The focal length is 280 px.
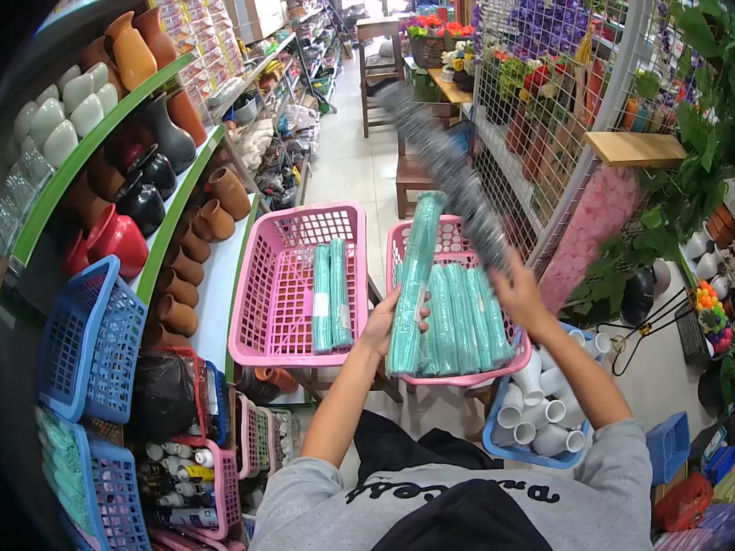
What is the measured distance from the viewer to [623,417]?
0.235 metres

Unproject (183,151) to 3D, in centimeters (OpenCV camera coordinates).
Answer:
(-59.2, -38.4, 68.3)

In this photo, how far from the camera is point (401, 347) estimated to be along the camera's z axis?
39.8 centimetres

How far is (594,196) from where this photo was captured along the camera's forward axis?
1.573 feet

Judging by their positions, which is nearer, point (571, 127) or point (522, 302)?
point (522, 302)

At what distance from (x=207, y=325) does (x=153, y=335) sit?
0.223m

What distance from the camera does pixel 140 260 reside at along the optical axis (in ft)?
1.706

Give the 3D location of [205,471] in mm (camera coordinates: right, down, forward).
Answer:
(-451, 520, 524)

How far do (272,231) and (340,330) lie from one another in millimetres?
359

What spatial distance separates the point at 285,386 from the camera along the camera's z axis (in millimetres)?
1163

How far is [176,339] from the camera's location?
75.8 centimetres

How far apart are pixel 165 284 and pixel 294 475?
0.830 metres

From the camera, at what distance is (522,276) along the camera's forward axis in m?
0.348

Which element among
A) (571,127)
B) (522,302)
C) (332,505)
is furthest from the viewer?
(571,127)

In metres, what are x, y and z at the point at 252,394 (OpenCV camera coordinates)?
(-0.490, 0.491, 1.031)

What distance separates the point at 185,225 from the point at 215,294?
0.301 metres

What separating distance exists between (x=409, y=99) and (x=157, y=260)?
662 mm

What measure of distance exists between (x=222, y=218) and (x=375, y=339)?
905 millimetres

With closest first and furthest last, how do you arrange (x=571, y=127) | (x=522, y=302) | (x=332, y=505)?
(x=332, y=505), (x=522, y=302), (x=571, y=127)

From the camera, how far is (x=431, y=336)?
0.663 m

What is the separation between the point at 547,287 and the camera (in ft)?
2.477
